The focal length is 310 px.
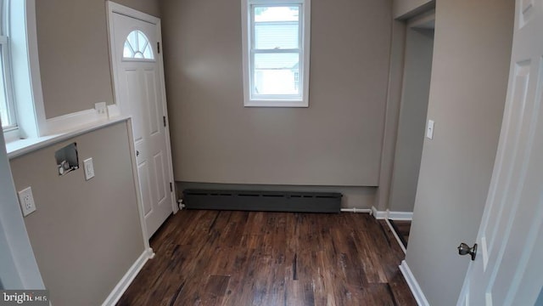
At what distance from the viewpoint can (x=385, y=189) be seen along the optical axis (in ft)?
11.3

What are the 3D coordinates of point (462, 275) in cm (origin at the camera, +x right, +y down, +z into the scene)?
(103, 66, 168)

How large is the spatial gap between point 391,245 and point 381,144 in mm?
1052

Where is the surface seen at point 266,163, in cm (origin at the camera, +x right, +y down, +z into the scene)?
(-5, 12, 354)

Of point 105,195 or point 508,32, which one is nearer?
point 508,32

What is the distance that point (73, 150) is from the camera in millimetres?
1852

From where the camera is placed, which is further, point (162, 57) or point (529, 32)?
point (162, 57)

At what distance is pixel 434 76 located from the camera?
2074 mm

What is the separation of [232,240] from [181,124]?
140 cm

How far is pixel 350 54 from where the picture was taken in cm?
319

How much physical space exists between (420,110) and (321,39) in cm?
122

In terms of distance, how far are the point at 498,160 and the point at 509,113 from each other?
0.15m

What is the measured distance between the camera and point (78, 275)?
1.86 metres

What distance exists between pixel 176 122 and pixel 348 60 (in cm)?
197

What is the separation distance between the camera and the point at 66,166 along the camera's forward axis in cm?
180

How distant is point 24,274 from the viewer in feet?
2.20

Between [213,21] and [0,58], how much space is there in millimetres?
1999

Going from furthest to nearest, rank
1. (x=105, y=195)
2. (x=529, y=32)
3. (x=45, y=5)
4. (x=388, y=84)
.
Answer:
(x=388, y=84) → (x=105, y=195) → (x=45, y=5) → (x=529, y=32)

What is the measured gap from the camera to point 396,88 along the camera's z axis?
3.17 meters

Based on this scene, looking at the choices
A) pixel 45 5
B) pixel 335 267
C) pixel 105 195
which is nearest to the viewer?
pixel 45 5

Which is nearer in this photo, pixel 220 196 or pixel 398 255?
pixel 398 255

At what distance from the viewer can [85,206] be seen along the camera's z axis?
6.35 ft

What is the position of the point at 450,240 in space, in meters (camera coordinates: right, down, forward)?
(1.05, 0.51, 1.83)
